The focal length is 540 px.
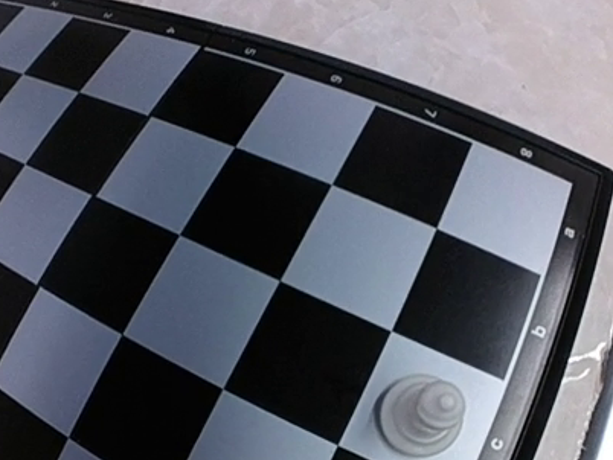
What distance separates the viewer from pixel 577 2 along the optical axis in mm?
206

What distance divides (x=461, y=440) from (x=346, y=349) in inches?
1.44

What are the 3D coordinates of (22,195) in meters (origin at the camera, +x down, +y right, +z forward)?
(-0.013, -0.091, 0.157)

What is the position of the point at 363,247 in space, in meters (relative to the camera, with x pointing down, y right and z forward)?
(0.005, 0.015, 0.143)

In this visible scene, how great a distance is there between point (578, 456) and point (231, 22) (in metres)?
0.197

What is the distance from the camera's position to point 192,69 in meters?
0.174

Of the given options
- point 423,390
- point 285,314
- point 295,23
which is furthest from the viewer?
point 295,23

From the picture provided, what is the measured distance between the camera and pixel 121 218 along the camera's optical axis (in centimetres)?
15.1

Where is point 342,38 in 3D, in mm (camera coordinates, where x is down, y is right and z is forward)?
(-73, 13, 197)

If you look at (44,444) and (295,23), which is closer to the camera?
(44,444)

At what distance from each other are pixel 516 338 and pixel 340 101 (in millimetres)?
87

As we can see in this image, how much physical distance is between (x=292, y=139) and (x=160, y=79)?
52mm

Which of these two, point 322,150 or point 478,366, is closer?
point 478,366

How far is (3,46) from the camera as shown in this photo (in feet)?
0.624

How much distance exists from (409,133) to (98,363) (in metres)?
0.110

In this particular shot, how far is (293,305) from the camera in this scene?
0.137m

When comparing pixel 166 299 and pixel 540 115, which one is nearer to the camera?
pixel 166 299

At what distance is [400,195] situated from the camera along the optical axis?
149 mm

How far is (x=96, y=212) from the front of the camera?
0.152 m

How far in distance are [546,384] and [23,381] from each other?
0.462ft

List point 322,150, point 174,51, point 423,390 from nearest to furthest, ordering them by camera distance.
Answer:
point 423,390 < point 322,150 < point 174,51

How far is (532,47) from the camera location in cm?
19.3

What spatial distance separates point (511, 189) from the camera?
0.486 feet
